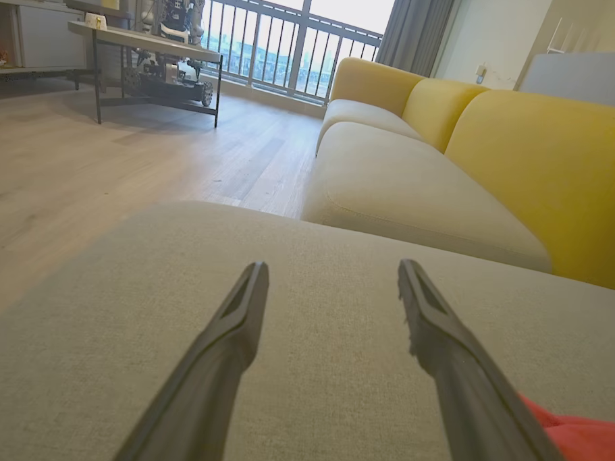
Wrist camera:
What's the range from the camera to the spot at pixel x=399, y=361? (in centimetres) 27.0 cm
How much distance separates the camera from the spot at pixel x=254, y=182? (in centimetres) 164.4 cm
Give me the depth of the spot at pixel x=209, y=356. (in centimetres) 7.4 cm
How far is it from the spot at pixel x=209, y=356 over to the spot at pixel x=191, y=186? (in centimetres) 146.1 cm
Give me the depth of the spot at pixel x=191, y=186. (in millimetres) 1442 mm
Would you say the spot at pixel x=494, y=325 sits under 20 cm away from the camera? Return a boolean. false
